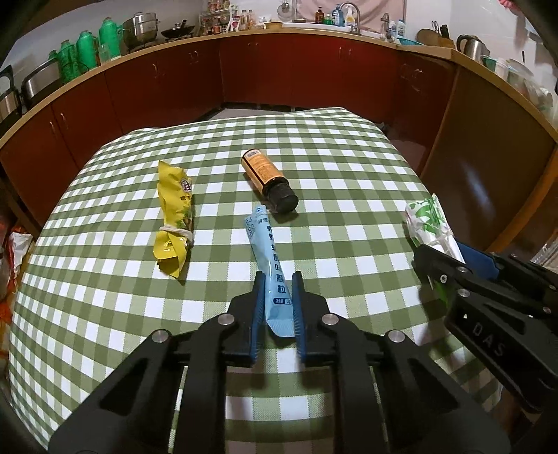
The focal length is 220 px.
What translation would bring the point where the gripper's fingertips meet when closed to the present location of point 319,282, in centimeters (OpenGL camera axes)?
(2.5, -0.1, -0.1)

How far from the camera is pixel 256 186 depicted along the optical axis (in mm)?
178

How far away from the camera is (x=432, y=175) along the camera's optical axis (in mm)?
599

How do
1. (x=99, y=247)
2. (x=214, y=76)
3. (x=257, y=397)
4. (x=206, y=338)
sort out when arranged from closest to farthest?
(x=206, y=338), (x=257, y=397), (x=99, y=247), (x=214, y=76)

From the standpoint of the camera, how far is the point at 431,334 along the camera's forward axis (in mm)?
103

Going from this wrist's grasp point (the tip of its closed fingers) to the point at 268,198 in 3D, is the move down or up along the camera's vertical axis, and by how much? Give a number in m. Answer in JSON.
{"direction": "up", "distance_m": 0.056}

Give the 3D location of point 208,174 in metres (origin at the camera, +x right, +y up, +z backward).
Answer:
(-0.072, 0.051, -0.203)

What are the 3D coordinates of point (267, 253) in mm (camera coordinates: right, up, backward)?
(-7, -16, -125)

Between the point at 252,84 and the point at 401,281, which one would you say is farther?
the point at 252,84

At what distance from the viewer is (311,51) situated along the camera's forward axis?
3.936 ft

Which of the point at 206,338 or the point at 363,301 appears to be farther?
the point at 363,301

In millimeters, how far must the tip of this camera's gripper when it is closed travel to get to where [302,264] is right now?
20

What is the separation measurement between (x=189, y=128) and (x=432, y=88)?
0.786 meters

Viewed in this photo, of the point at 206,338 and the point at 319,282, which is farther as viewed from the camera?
the point at 319,282

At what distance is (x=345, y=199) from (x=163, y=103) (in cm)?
145.6

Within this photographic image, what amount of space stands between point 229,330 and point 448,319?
9.2cm

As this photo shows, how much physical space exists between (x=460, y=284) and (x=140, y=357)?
0.143m

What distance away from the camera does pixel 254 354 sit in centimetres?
6.5

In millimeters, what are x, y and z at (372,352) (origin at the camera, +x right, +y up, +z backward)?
(33, -46, -63)

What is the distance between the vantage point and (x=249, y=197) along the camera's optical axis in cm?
18.1

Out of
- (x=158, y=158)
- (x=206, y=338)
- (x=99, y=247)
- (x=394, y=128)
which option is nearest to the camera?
(x=206, y=338)

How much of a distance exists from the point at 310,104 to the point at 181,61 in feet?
3.543

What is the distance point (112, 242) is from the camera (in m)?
0.149

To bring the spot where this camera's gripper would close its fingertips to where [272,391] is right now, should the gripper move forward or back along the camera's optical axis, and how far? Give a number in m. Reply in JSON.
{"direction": "back", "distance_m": 0.042}

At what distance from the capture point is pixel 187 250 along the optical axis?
0.454ft

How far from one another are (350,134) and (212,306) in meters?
0.263

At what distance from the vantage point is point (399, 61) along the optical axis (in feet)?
3.196
